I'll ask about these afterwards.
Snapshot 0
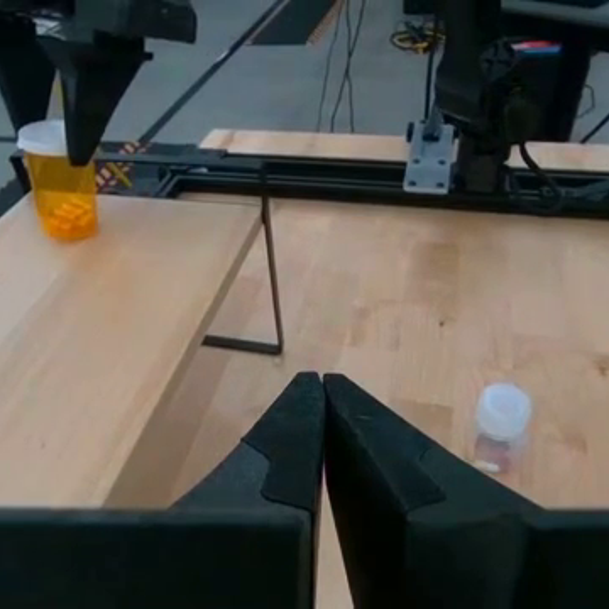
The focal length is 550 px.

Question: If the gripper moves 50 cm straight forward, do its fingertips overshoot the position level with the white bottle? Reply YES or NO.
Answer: YES.

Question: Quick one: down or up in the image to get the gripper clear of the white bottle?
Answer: Up.

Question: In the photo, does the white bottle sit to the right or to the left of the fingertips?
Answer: Right.

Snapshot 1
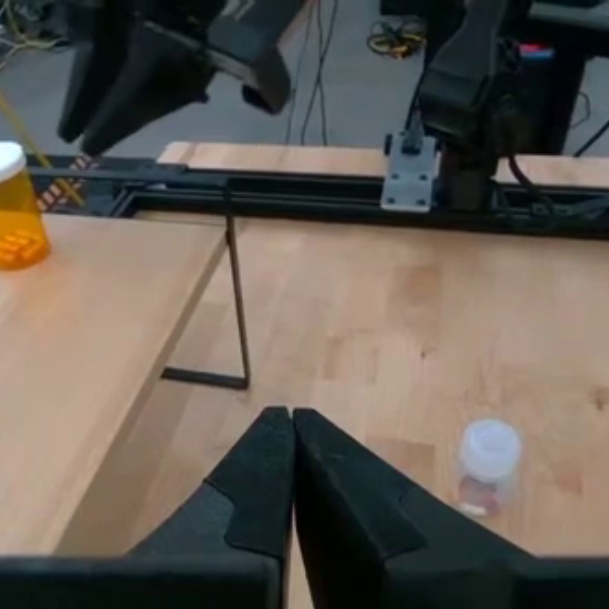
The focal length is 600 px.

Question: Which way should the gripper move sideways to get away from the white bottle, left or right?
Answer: Left.

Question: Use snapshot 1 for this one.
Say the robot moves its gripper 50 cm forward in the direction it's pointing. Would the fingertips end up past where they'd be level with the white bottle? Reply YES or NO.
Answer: YES.

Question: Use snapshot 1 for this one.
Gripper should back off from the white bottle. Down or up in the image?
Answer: Up.

